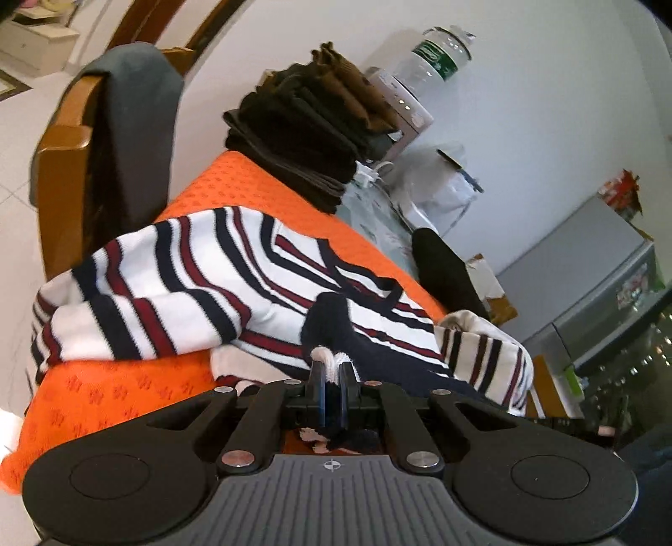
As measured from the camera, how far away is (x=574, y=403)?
4.606ft

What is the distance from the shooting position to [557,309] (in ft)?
4.25

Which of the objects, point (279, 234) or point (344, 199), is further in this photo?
point (344, 199)

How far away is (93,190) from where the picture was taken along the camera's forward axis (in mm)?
270

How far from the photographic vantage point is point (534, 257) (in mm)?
1532

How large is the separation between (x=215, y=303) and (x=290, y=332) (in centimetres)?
9.1

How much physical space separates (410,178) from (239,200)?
876mm

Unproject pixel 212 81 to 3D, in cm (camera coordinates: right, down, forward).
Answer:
(-48.2, -85.0, 98.8)

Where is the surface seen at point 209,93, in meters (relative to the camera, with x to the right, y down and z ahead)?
(-0.499, -0.812, 1.020)

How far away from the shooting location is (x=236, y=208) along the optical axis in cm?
34.4

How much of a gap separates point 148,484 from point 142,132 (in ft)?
1.16

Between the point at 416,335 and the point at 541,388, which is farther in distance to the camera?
the point at 541,388

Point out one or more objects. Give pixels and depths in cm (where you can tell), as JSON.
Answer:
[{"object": "orange cloth", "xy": [126, 391], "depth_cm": 17.5}, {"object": "striped sweater", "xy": [202, 286]}]

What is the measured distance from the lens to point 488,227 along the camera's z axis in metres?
1.48

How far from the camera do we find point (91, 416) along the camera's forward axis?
0.477ft

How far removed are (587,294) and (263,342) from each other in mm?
1593

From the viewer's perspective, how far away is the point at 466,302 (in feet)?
2.61

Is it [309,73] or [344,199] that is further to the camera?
[344,199]
